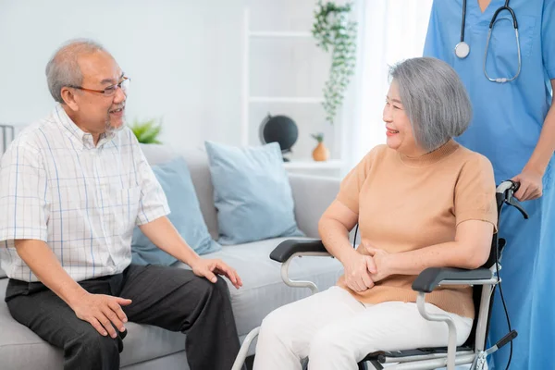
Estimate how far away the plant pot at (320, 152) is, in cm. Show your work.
Endpoints: (320, 141), (320, 161)
True span ≈ 12.1 cm
Apparent span = 161 − 141 = 20 px
Focal length ≈ 650 px
Distance = focal length × true span / apparent span = 650 × 12.1 / 20 = 393.2 cm
